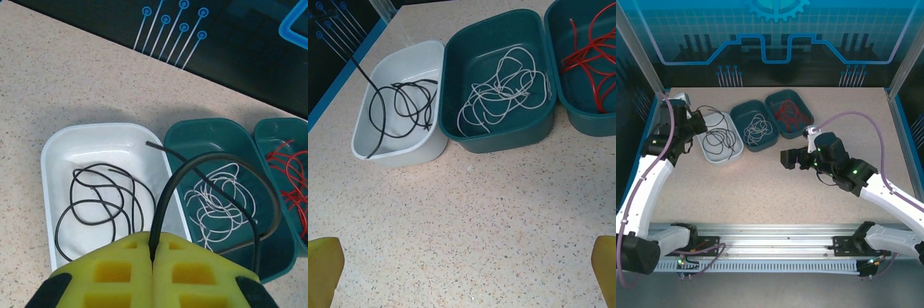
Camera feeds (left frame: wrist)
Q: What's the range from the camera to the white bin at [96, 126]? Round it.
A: 14 in
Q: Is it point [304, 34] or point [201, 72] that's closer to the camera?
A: Point [304, 34]
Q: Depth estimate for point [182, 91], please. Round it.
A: 20 in
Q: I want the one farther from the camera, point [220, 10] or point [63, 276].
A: Point [220, 10]
